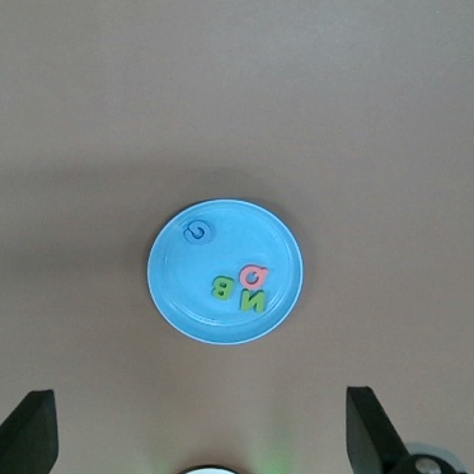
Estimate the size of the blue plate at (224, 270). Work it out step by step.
Actual size ≈ 19.7 cm
Opposite edges: (148, 271), (301, 271)
Apparent size = 301 - 148 = 153 px
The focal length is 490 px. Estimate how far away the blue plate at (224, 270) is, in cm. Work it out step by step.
Depth = focal length · actual size / apparent size = 490 · 19.7 / 153 = 63.1 cm
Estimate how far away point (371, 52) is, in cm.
58.4
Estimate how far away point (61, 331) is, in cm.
67.0
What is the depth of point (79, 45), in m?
0.575
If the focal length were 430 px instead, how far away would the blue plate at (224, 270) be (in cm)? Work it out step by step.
Depth = focal length · actual size / apparent size = 430 · 19.7 / 153 = 55.4 cm
